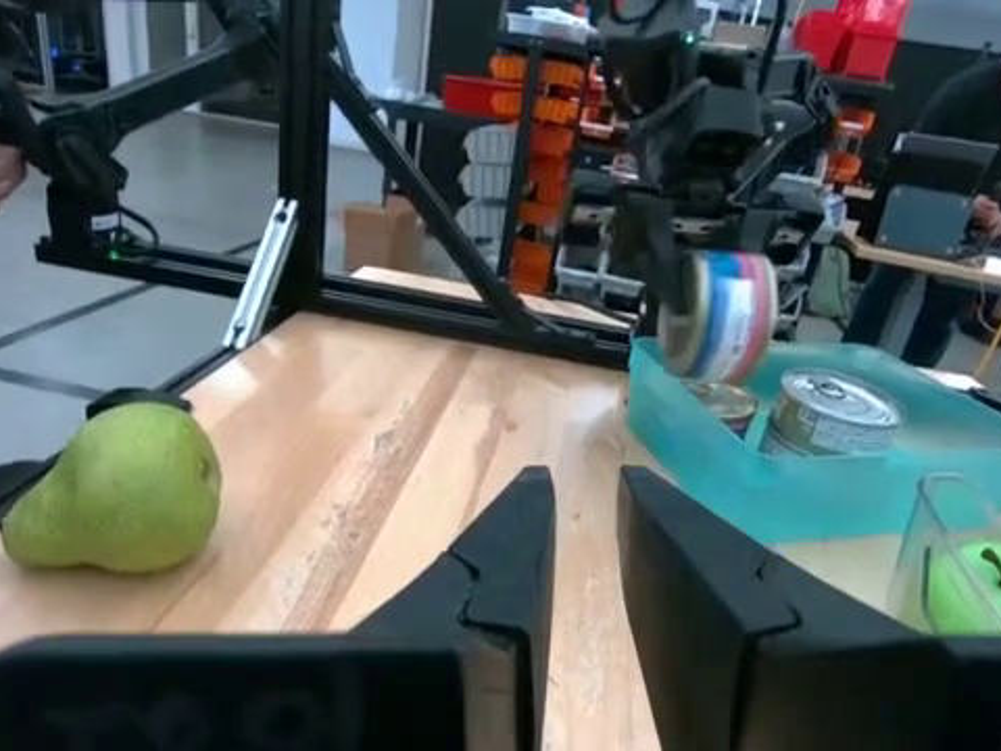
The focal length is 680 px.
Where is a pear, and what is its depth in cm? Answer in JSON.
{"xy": [117, 514], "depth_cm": 29.4}
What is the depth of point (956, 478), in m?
0.444
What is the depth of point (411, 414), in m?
0.514
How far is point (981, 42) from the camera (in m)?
4.105
